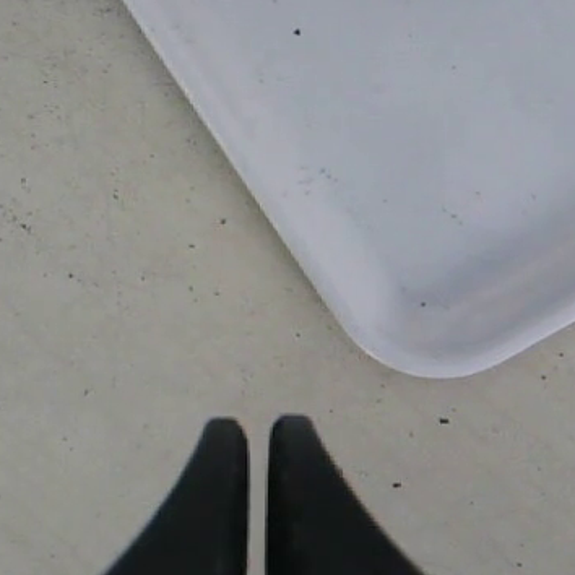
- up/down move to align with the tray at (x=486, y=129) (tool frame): 0.03 metres up.
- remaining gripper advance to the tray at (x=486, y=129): 0.12 metres.
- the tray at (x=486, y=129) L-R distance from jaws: 0.07 metres to the right.
